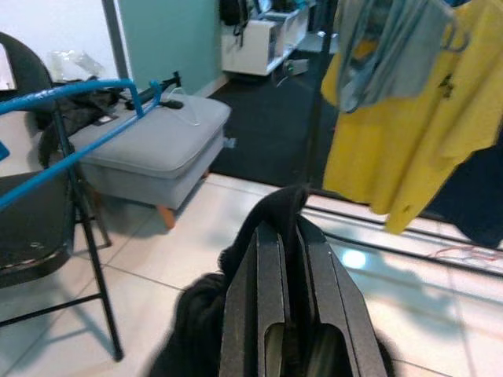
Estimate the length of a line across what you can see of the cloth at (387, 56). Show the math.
Actual span ≈ 18.9 cm
Edges: (340, 56), (435, 56)
Span in pixels = 435 − 340 = 95 px
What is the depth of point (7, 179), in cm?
75.4
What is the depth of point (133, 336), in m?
0.81
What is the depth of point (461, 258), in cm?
98.9
